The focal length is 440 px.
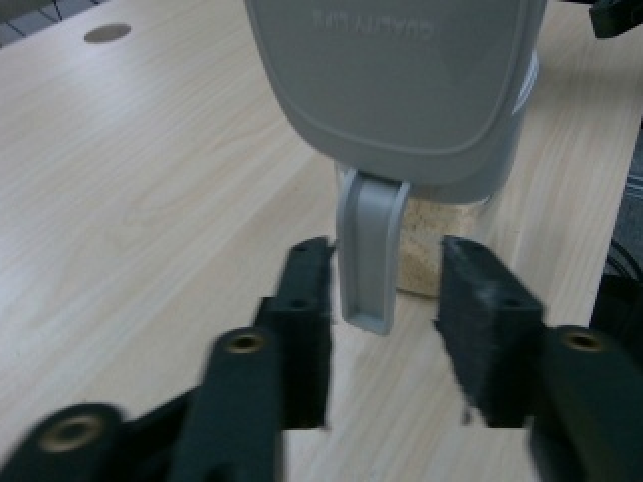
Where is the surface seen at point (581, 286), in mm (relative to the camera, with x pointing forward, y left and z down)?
(213, -133, 23)

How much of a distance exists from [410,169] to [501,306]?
0.07 meters

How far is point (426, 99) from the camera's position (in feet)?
0.36

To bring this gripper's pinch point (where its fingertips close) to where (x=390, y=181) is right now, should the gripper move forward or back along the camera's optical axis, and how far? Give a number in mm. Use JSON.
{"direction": "forward", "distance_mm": 29}

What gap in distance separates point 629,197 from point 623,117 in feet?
3.26

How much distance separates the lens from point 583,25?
0.40m

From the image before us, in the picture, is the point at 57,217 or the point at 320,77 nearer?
the point at 320,77

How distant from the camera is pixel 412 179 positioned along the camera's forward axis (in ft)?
0.44

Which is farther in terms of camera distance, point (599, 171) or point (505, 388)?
point (599, 171)

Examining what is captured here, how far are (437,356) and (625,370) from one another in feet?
0.46

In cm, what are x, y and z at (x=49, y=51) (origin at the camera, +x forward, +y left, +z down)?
(45.4, 27.1, -19.0)

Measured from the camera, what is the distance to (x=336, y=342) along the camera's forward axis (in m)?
0.21

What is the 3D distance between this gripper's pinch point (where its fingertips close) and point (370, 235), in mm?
38

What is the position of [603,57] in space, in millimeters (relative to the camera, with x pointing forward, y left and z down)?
(355, -242, -158)

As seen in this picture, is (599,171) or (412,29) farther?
(599,171)

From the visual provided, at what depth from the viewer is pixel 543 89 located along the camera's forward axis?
332mm

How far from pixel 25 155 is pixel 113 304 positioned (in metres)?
0.17

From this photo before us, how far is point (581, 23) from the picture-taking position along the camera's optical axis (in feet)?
1.31

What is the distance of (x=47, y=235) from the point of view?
0.27 metres

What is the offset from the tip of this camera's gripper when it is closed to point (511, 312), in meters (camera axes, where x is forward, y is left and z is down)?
(-0.041, -0.015, 0.005)

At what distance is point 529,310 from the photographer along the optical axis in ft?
0.23

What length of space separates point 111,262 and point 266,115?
0.16 meters

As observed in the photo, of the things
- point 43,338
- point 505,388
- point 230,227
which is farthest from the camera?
point 230,227

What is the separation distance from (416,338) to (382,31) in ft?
0.47

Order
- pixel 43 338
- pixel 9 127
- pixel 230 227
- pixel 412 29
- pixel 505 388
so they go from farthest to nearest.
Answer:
pixel 9 127 > pixel 230 227 > pixel 43 338 > pixel 412 29 > pixel 505 388

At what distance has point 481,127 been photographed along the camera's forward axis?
0.11 metres

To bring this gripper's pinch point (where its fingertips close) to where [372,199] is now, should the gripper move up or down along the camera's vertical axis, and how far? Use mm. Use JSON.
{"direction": "up", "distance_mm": 21}
